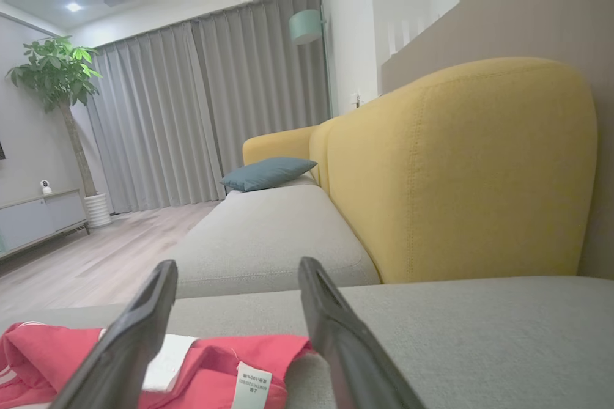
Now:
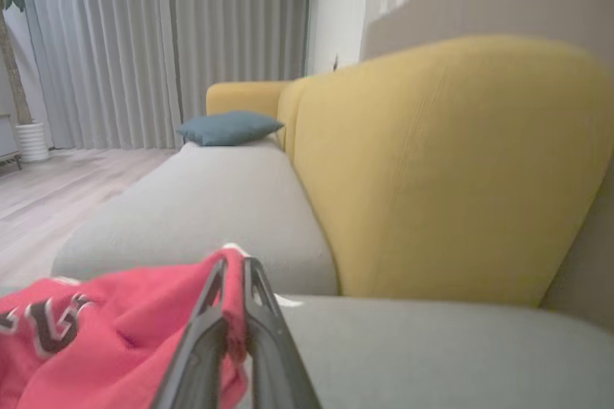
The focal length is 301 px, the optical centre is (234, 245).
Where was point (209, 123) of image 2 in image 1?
[248, 172]
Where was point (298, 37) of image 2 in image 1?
[320, 86]
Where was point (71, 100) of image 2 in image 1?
[126, 171]
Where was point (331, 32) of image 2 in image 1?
[349, 77]
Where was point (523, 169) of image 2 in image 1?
[517, 159]
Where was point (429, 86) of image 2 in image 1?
[421, 109]
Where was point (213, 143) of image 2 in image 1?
[254, 188]
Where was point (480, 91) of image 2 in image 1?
[462, 105]
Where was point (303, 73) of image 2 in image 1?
[329, 116]
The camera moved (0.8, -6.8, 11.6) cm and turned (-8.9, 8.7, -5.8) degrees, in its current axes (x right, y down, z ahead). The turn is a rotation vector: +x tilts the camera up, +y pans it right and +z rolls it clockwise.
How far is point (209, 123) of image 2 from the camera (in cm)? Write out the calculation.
Same point in image 1: (248, 172)
Lens distortion: small
With the camera's turn undone = (248, 172) rotated by (8.9, -8.7, 5.8) degrees = (212, 119)
Disparity in y = 119 - 123 = -4 px, too small to triangulate
Estimated depth ≈ 164.5 cm
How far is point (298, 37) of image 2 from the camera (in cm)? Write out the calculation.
Same point in image 1: (320, 86)
Lens distortion: small
With the camera's turn undone = (320, 86) rotated by (8.9, -8.7, 5.8) degrees = (297, 36)
Disparity in x = 297 - 298 = -1 px, too small to triangulate
Estimated depth ≈ 306.4 cm
